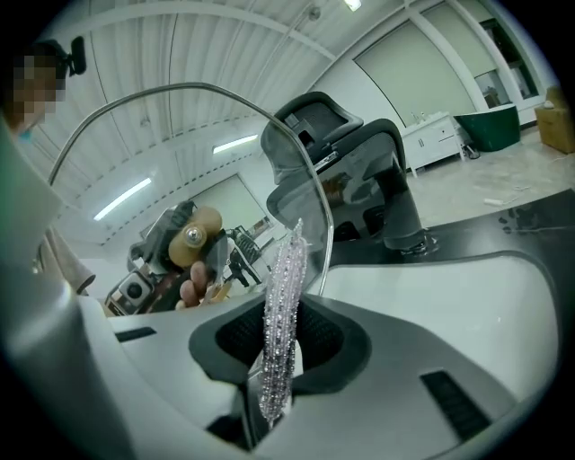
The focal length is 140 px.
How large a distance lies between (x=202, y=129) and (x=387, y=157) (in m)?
2.96

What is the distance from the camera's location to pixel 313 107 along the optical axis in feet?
1.07

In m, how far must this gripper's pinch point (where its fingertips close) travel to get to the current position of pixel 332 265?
0.27

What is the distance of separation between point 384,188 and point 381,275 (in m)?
0.16

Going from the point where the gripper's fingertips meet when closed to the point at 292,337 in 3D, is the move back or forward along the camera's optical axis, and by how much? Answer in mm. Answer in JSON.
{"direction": "back", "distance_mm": 29}

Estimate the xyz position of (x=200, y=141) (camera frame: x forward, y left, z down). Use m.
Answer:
(1.985, 1.544, -1.558)

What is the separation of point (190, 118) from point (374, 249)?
276.0cm

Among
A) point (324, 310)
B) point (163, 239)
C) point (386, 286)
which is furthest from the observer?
point (386, 286)

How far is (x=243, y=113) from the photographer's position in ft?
7.50

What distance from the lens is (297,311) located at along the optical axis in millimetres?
86

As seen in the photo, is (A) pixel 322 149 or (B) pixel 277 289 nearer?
(B) pixel 277 289

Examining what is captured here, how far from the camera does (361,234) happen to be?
538 mm

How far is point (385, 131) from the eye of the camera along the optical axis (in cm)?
28.9

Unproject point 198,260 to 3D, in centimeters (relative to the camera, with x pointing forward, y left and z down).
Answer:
(11.2, 8.2, 3.1)

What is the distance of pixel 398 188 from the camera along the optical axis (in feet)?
0.54

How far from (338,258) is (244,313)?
0.33 metres

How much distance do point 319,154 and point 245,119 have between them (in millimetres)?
3275

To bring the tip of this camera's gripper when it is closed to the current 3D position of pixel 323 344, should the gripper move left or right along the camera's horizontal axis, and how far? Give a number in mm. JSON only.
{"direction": "right", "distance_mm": 29}

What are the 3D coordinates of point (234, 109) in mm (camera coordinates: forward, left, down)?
(1990, 979, -2232)

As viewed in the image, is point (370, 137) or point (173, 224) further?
point (370, 137)

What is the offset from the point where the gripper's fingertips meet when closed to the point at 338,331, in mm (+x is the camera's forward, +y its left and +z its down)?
(-51, -33, -1)

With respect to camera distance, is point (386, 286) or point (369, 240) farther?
point (369, 240)

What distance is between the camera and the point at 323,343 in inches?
2.53

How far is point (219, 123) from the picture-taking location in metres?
2.13

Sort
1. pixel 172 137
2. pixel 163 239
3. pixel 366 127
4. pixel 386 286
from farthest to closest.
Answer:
pixel 172 137 > pixel 366 127 > pixel 386 286 > pixel 163 239

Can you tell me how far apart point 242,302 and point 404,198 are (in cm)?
22.6

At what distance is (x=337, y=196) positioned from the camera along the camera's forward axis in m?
0.43
